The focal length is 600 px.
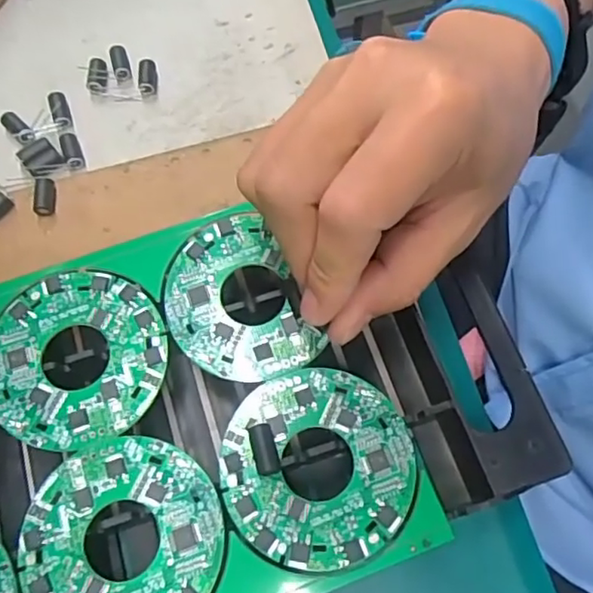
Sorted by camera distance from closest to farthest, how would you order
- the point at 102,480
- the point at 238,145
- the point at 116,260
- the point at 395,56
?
the point at 395,56, the point at 102,480, the point at 116,260, the point at 238,145

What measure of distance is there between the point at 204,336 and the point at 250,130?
0.125m

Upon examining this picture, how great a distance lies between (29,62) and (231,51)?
110 mm

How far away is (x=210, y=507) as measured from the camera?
210 millimetres

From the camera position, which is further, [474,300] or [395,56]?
[474,300]

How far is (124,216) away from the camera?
291 mm

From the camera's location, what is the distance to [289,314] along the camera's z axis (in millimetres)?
235

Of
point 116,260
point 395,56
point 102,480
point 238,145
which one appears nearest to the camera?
point 395,56

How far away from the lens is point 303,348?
0.232 meters

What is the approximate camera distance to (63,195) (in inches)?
11.61

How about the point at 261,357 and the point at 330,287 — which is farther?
the point at 261,357

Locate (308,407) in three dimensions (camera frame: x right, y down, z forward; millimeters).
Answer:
(4, 41, 222)

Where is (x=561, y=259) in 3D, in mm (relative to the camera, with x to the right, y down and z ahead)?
(151, -21, 343)

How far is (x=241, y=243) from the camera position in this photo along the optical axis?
0.245 meters

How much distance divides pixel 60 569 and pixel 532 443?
17.7 centimetres

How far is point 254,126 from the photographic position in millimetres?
309

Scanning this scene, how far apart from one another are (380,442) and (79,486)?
10.8cm

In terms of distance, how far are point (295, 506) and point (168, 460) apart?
0.158 feet

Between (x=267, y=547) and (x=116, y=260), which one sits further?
(x=116, y=260)

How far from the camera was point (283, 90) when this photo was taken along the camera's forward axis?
1.047 feet

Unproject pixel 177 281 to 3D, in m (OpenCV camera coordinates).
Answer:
(-0.047, -0.006, 0.241)

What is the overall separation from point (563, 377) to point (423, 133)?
0.768ft

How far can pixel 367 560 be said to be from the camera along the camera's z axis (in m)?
0.203
